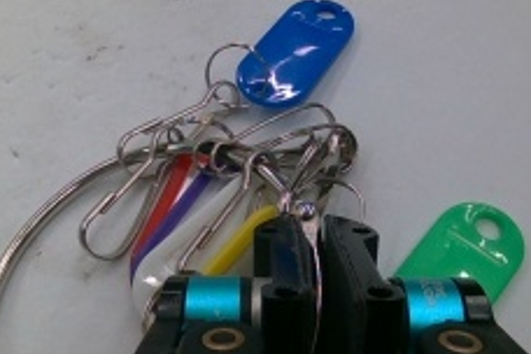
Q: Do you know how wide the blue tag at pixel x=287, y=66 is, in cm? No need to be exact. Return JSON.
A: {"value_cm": 2}
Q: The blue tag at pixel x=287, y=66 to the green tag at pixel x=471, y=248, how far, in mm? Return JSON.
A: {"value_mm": 70}
